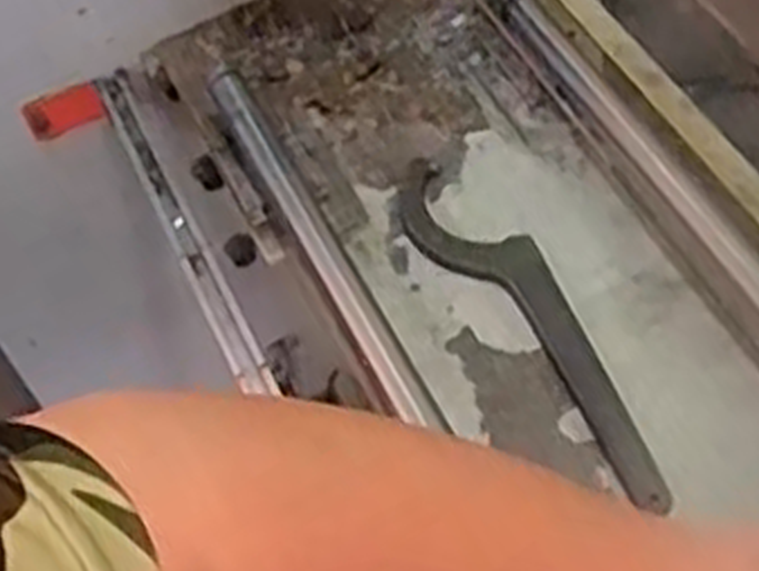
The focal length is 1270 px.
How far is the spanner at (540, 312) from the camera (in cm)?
86.4
